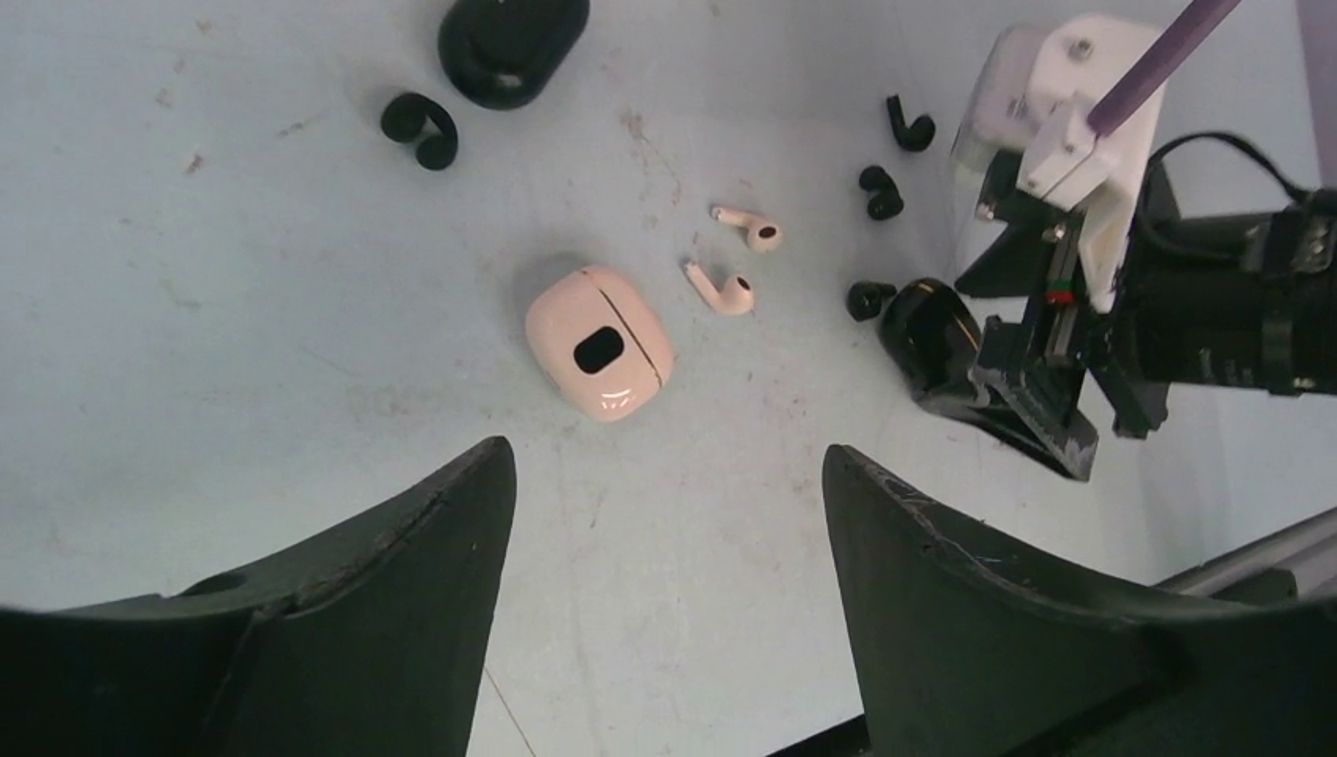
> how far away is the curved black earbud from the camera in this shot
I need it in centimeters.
Depth: 23 cm.
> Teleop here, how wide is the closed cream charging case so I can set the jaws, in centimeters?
Close to 4 cm.
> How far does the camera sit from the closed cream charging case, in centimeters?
The closed cream charging case sits about 24 cm away.
